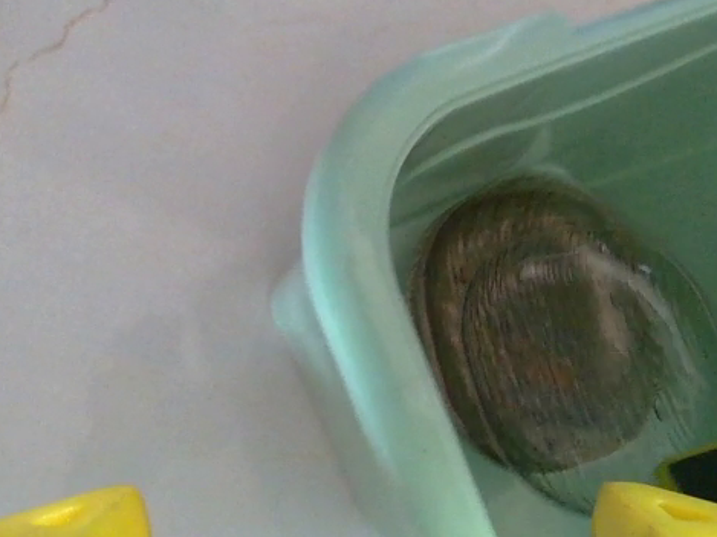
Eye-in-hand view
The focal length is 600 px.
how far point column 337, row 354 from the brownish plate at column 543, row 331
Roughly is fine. Best guess: 22 centimetres.
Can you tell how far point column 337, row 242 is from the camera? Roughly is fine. Around 11 centimetres.
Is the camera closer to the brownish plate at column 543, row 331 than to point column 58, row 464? No.
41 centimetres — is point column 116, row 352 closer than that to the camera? Yes.
